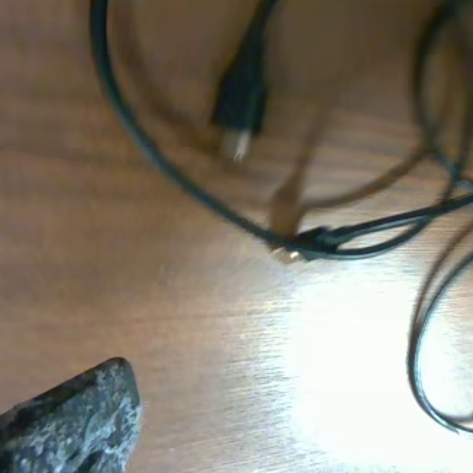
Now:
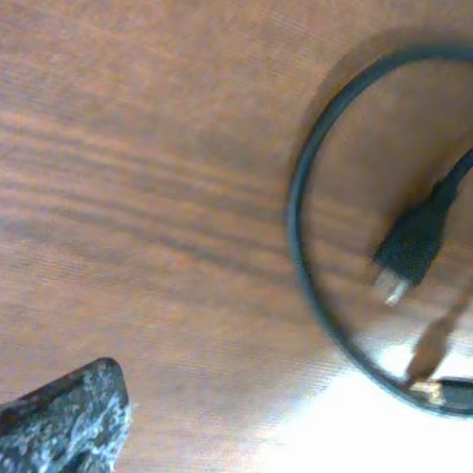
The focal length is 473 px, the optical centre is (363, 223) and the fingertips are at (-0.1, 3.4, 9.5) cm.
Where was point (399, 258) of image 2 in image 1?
[231, 111]
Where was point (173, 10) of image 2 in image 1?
out of view
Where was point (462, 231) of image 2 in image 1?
[285, 82]
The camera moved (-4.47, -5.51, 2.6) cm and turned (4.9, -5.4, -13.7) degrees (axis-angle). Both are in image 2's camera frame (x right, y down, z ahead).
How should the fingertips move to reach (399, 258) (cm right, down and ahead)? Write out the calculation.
Match in image 1: (231, 111)
Lens distortion: small
Corrected for the turn = (231, 111) rotated by (-4.9, 5.4, 13.7) degrees = (304, 133)
Parallax in y = 133 - 258 = -125 px
Pixels from centre = 133 - 223 = -90 px
Depth = (focal length * move down - pixels from centre * move ahead) / parallax = (473 * (-5.51) - (-90) * 2.6) / (-125) = (-2606.23 - (-234)) / (-125) = -2372.23 / (-125) = 19.0 cm
Right of the camera = (x - centre x) * depth / focal length = (399 - 363) * 19.0 / 473 = 1.4 cm
Down from the camera = (y - centre y) * depth / focal length = (258 - 223) * 19.0 / 473 = 1.4 cm
Offset = (right, down, depth) - fingertips = (1.4, 1.4, 19.0) - (-0.1, 3.4, 9.5) = (1.5, -2.0, 9.5) cm
Between the fingers? no
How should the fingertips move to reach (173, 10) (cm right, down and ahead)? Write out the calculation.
Match in image 1: out of view, so can't triangulate
Depth by eye: about 14.9 cm
Right of the camera = (x - centre x) * depth / focal length = (173 - 363) * 14.9 / 473 = -6.0 cm
Down from the camera = (y - centre y) * depth / focal length = (10 - 223) * 14.9 / 473 = -6.7 cm
Offset = (right, down, depth) - fingertips = (-6.0, -6.7, 14.9) - (-0.1, 3.4, 9.5) = (-5.9, -10.1, 5.4) cm
Between the fingers? no
